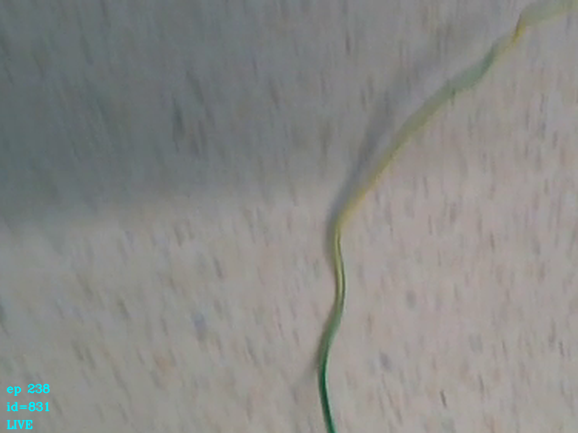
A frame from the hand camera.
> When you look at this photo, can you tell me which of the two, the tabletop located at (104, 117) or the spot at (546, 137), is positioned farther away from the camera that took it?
the spot at (546, 137)
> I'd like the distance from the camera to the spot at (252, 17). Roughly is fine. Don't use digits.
twenty-four centimetres
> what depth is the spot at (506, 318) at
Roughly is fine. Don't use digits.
twenty-four centimetres
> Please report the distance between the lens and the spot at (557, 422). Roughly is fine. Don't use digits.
twenty-four centimetres
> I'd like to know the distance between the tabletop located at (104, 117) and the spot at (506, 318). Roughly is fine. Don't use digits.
seventeen centimetres
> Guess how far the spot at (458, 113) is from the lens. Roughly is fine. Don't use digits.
twenty-five centimetres
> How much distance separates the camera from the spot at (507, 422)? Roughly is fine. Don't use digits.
twenty-three centimetres
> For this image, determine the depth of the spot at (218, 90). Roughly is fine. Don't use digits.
twenty-three centimetres
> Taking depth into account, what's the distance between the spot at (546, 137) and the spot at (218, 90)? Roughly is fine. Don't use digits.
fourteen centimetres
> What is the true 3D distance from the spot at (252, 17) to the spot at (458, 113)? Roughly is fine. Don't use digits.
nine centimetres
